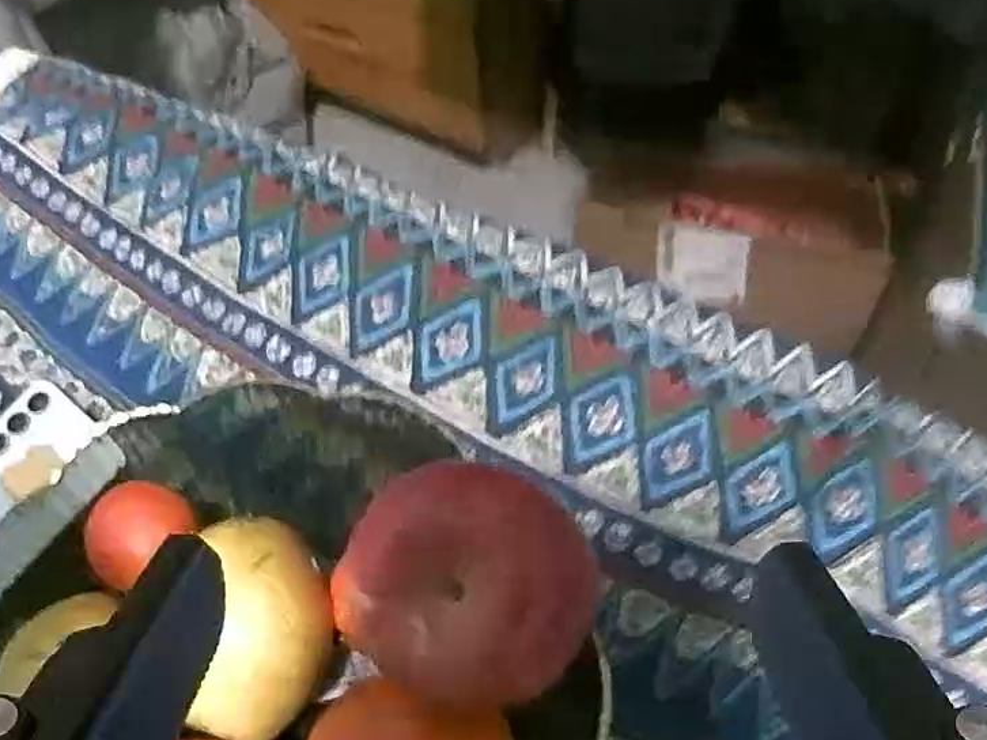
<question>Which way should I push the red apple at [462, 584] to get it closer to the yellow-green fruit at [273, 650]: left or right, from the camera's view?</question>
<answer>left</answer>
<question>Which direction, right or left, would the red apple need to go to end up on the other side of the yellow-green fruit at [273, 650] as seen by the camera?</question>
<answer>left</answer>
